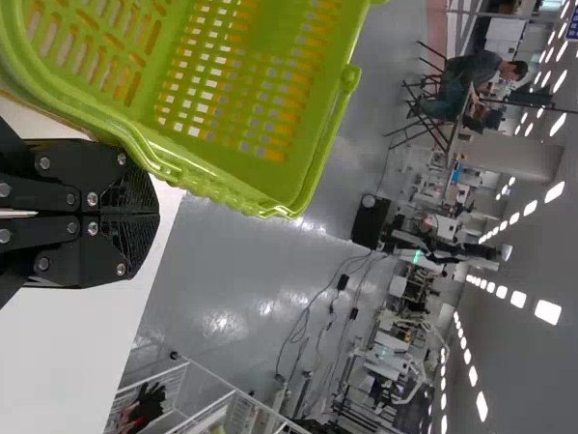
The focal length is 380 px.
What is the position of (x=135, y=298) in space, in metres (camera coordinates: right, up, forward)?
(-0.202, -0.107, 0.500)

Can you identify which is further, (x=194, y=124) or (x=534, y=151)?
(x=534, y=151)

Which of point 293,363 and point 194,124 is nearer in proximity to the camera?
point 194,124

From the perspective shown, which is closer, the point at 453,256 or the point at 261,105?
the point at 261,105

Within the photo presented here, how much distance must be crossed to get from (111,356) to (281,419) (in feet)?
4.432

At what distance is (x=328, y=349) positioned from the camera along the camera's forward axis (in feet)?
17.072

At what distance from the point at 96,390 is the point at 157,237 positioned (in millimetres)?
212

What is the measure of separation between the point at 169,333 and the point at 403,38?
11.983 ft

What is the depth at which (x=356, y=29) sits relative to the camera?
1.083 ft

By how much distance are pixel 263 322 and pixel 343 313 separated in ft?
8.790

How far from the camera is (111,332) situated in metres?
0.480

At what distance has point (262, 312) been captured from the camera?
9.212 feet

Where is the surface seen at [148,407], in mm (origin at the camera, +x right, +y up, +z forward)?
(-584, -790, 1570)

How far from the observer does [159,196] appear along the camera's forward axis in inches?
18.80

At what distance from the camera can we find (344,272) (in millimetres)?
4667

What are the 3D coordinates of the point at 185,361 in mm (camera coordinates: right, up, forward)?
(-533, -749, 1961)

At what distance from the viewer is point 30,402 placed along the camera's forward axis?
0.405m

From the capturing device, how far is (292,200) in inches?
12.75

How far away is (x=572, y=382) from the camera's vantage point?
4340 millimetres

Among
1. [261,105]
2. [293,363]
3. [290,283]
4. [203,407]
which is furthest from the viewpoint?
[293,363]

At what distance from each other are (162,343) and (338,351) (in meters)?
4.550

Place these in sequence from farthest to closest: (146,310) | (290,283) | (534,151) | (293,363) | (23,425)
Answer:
(534,151) → (293,363) → (290,283) → (146,310) → (23,425)

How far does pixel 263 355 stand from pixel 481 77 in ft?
12.107
